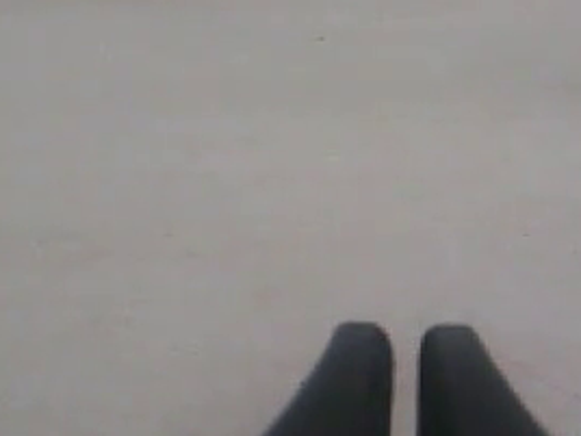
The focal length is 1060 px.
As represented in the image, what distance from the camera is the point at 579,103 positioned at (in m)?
0.47

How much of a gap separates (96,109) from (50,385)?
168mm

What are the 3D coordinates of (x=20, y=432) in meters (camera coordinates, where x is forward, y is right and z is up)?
(0.331, -0.078, -0.062)

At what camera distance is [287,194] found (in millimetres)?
425

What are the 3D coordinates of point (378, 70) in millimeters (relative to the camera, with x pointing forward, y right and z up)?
(503, 41, 70)

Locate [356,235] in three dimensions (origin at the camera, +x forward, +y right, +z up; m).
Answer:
(0.402, 0.025, -0.007)

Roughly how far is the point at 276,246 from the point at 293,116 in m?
0.09

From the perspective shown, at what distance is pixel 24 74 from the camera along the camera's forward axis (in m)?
0.51

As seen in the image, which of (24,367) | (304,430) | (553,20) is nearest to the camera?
(304,430)

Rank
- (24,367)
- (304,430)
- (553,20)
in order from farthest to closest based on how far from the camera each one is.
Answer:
(553,20), (24,367), (304,430)

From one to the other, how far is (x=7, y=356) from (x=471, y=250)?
163 mm

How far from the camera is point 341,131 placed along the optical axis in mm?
462

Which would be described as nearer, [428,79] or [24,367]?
[24,367]

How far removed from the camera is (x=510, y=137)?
45.3cm

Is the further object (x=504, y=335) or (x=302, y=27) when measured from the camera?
(x=302, y=27)

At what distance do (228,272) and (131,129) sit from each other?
0.358ft

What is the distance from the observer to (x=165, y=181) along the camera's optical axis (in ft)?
1.43

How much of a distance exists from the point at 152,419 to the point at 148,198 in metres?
0.12

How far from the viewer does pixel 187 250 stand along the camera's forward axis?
398mm

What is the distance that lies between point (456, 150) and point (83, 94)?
17.1 centimetres

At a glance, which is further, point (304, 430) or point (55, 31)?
point (55, 31)

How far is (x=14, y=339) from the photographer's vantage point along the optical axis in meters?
0.36

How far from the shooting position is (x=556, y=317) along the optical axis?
363mm
